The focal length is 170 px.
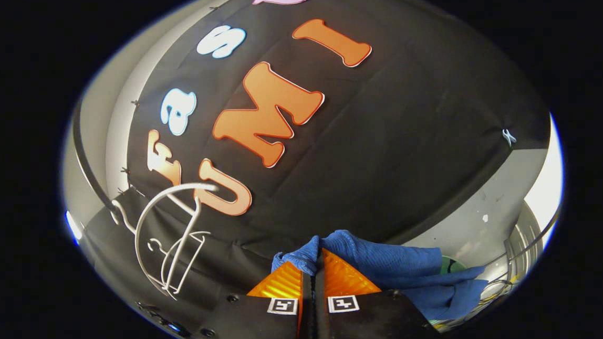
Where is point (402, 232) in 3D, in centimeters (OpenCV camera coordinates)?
(63.1, 44.1, 85.6)

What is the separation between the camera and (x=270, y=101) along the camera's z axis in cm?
53.4

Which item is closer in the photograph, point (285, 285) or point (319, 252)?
point (285, 285)

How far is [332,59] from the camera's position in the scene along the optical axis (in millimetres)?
466

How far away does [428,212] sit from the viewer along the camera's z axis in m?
0.751

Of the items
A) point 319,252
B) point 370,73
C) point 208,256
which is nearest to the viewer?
point 319,252

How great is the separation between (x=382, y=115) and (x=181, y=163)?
87.6 centimetres

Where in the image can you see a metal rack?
(529, 249)

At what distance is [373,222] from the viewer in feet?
2.568

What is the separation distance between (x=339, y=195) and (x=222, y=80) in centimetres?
72.6

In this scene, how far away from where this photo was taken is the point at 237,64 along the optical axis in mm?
491

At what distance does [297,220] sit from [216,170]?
0.446 meters

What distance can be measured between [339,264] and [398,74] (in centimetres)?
67.8

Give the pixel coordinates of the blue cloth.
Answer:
(392, 264)

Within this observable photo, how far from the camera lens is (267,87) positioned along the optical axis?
1.701 ft

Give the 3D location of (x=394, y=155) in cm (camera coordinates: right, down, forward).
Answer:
(37.4, -7.1, 60.5)

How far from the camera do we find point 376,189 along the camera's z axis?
2.235 feet

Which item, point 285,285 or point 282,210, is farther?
point 282,210

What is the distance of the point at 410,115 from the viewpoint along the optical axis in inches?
20.48
